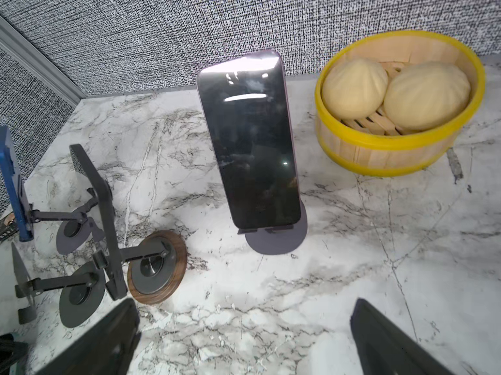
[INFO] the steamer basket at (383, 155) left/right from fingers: 14.6 centimeters to the right
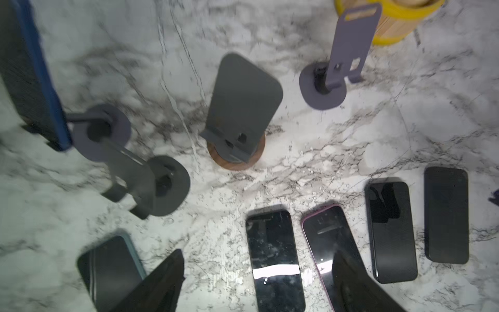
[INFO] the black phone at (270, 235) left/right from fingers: 2.4 centimeters to the right
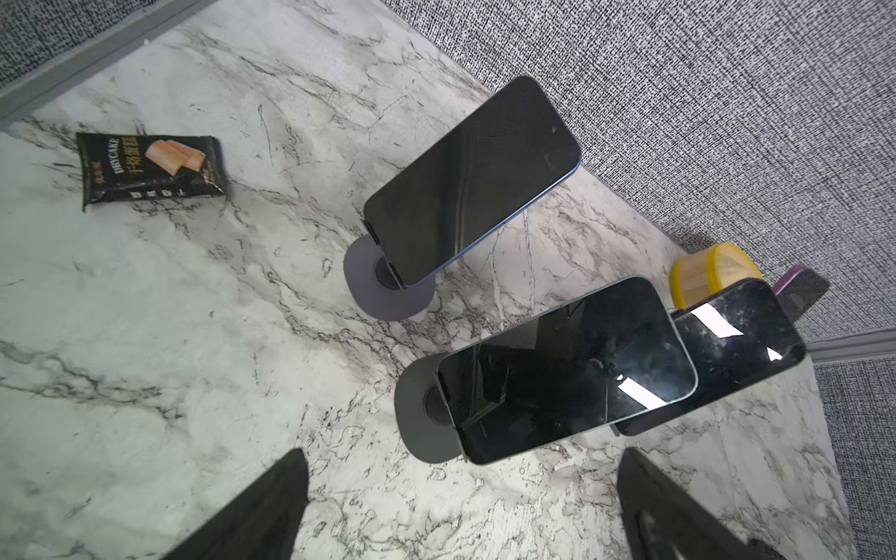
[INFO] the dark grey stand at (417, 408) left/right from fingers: 3.3 centimeters to the left
